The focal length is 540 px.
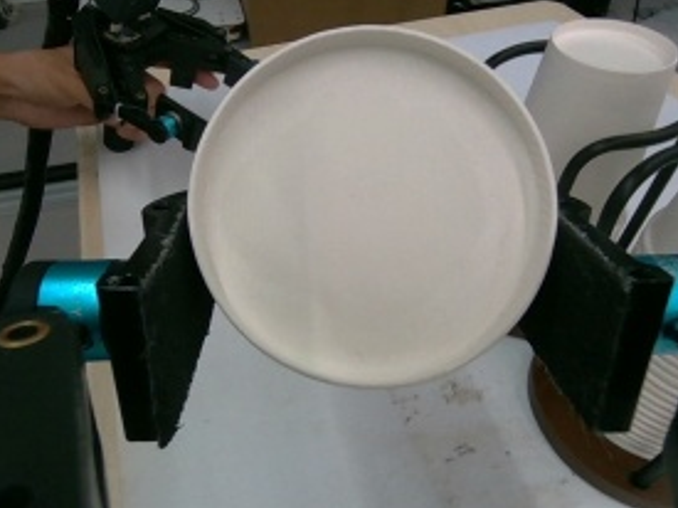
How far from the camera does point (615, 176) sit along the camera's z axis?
0.849 feet

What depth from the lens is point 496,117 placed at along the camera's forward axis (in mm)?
94

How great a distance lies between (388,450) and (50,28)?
0.355 m

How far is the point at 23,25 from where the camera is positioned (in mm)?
2254

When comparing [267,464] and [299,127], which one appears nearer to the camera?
[299,127]

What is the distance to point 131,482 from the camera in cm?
25.3

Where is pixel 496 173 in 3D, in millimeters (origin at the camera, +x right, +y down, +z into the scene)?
(27, -14, 94)

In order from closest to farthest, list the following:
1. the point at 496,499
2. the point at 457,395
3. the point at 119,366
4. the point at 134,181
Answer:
the point at 119,366 < the point at 496,499 < the point at 457,395 < the point at 134,181

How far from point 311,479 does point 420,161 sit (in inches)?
8.06

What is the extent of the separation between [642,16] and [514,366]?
2.425 metres

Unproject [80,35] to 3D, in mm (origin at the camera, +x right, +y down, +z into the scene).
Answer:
(-169, -142, 341)

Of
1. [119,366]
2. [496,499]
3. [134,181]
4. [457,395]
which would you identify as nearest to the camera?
[119,366]

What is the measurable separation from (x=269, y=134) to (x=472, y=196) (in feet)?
0.120

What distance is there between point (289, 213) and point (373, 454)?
0.202m

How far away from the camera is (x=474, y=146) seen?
9.4 cm

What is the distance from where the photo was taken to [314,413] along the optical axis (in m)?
0.279

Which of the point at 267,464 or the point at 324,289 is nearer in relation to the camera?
the point at 324,289

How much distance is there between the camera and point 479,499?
249 millimetres

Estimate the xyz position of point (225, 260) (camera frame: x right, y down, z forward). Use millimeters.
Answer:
(-19, 1, 91)

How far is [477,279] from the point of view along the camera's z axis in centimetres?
9.2

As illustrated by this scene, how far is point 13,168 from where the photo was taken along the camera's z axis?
1548 millimetres

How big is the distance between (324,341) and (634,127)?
0.209 meters

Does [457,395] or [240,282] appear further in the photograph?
[457,395]
